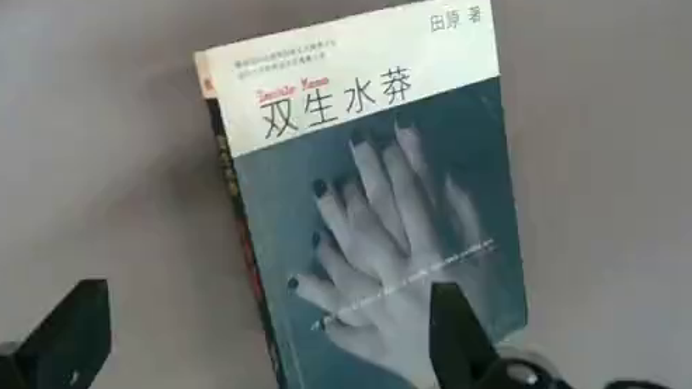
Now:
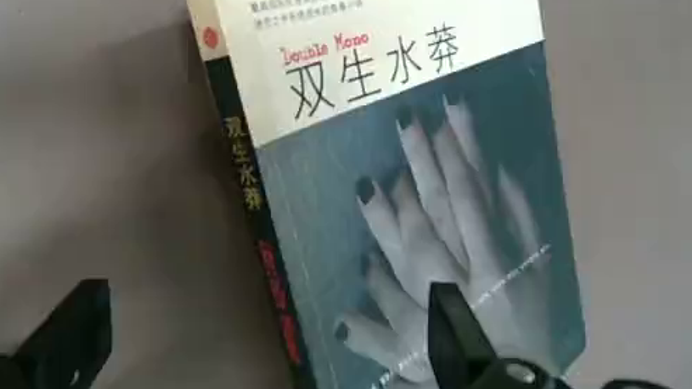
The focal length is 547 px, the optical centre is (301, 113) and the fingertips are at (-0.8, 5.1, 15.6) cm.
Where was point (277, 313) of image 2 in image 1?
[248, 266]
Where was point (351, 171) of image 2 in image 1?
[309, 175]
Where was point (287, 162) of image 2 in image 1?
[257, 167]
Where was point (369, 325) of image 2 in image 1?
[317, 281]
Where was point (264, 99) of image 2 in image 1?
[242, 125]
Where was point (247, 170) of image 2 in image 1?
[229, 171]
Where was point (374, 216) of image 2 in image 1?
[325, 207]
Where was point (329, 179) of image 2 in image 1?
[290, 179]
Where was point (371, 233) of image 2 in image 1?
[322, 218]
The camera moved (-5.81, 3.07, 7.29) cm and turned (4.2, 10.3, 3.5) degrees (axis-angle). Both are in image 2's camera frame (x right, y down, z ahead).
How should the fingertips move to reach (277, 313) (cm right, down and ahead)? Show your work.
Same point in image 1: (248, 266)
Lens distortion: small
Without the rotation = (248, 266) rotated by (-4.2, -10.3, -3.5) degrees = (155, 323)
Shift in x = 155 − 277 = -122 px
Pixels from centre = 155 − 301 = -146 px
Depth = (focal length × move right − pixels from centre × move ahead) ÷ shift = (547 × (-5.81) − (-146) × 7.29) ÷ (-122) = (-3178.07 − (-1064.34)) ÷ (-122) = -2113.73 ÷ (-122) = 17.3 cm
Right of the camera = (x − centre x) × depth ÷ focal length = (277 − 301) × 17.3 ÷ 547 = -0.8 cm
Down from the camera = (y − centre y) × depth ÷ focal length = (313 − 113) × 17.3 ÷ 547 = 6.3 cm
Offset = (right, down, depth) − fingertips = (-0.8, 6.3, 17.3) − (-0.8, 5.1, 15.6) = (0.0, 1.2, 1.7) cm
Is that point where the fingertips would close? no
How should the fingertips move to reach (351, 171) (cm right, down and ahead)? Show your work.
Same point in image 1: (309, 175)
Lens distortion: small
Without the rotation = (309, 175) rotated by (-4.2, -10.3, -3.5) degrees = (215, 220)
Shift in x = 215 − 351 = -136 px
Pixels from centre = 215 − 301 = -86 px
Depth = (focal length × move right − pixels from centre × move ahead) ÷ shift = (547 × (-5.81) − (-86) × 7.29) ÷ (-136) = (-3178.07 − (-626.94)) ÷ (-136) = -2551.13 ÷ (-136) = 18.8 cm
Right of the camera = (x − centre x) × depth ÷ focal length = (351 − 301) × 18.8 ÷ 547 = 1.7 cm
Down from the camera = (y − centre y) × depth ÷ focal length = (171 − 113) × 18.8 ÷ 547 = 2.0 cm
Offset = (right, down, depth) − fingertips = (1.7, 2.0, 18.8) − (-0.8, 5.1, 15.6) = (2.5, -3.1, 3.2) cm
Is that point where the fingertips would close? no
